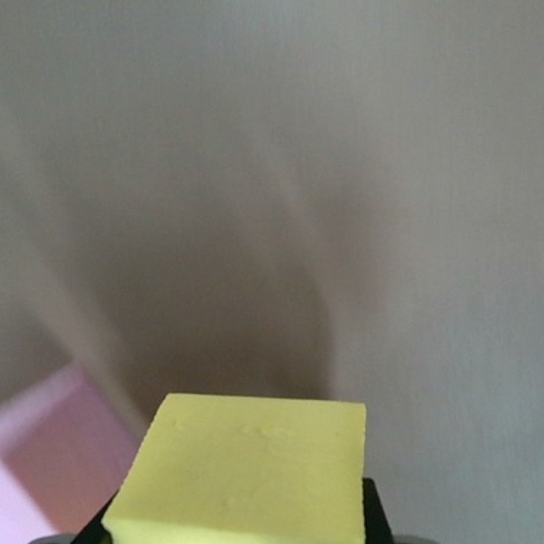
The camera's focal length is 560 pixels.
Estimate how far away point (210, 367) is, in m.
0.21
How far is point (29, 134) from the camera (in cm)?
18.9
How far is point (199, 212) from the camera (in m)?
0.19
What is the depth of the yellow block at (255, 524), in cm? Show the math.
True size ≈ 5.7 cm
Edges: (104, 523), (361, 526)
Apparent size = √((361 - 104)² + (526 - 523)²) = 257 px
Depth = focal length × true size / apparent size = 560 × 5.7 / 257 = 12.4 cm
